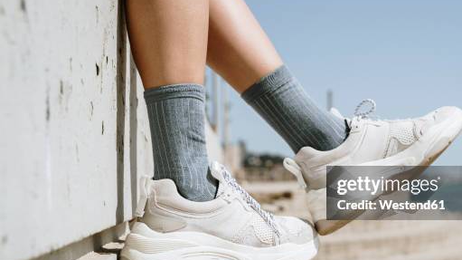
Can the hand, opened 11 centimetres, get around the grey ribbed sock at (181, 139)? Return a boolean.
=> True
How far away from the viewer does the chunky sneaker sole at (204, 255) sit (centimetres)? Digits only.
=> 112.9
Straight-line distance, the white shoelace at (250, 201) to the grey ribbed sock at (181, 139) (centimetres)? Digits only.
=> 16.9
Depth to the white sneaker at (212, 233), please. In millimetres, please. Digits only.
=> 1142
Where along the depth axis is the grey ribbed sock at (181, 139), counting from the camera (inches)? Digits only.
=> 43.9
